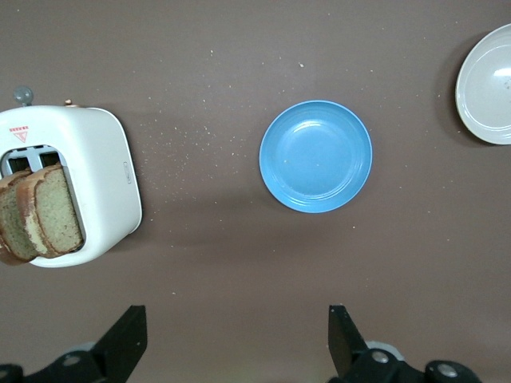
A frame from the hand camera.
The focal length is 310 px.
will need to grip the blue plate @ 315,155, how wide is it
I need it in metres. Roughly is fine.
0.20m
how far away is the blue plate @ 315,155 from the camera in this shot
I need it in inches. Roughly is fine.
22in
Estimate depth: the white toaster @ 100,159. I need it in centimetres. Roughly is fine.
44cm
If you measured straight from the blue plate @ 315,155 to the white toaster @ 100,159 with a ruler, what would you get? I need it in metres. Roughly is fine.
0.35m
